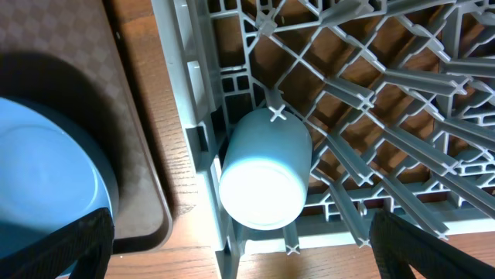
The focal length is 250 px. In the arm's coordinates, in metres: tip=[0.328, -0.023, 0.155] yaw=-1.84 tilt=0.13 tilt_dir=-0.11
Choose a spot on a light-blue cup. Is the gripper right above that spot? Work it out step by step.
Light-blue cup: pixel (267, 163)
Going straight down, the gripper lands at: (247, 166)
Offset right in the picture ≈ 0.012 m
Offset up in the picture ≈ 0.003 m
Picture right, in the arm's axes = (cos(yaw), sin(yaw)) = (cos(-1.84), sin(-1.84)) = (-0.266, -0.964)
Picture up, in the arm's axes = (-sin(yaw), cos(yaw)) = (0.964, -0.266)
Move = offset right × picture right + offset up × picture up = 0.012 × (-0.266, -0.964) + 0.003 × (0.964, -0.266) = (0.000, -0.012) m
Target = tip + move = (0.328, -0.023) + (0.000, -0.012) = (0.328, -0.035) m
Length of the move = √(0.000² + (-0.012)²) = 0.012 m
Lined up (within 0.02 m)? 0.012 < 0.02, so yes
